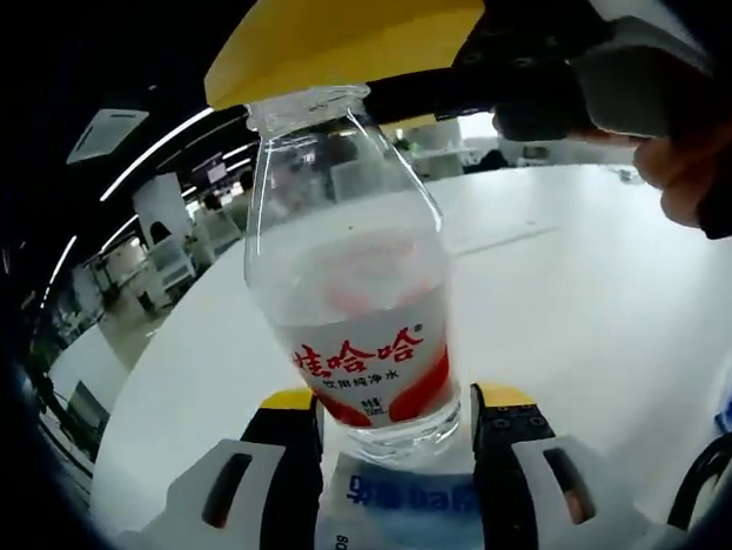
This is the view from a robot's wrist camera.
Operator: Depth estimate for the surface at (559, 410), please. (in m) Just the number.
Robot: 0.097
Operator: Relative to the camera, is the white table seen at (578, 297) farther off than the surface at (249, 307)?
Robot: No.
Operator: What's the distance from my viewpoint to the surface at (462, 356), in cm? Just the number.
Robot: 16.4
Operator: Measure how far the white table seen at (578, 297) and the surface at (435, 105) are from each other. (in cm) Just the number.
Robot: 21.2
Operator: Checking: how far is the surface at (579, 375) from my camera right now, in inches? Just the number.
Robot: 4.3
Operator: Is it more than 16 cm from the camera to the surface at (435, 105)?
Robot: No.
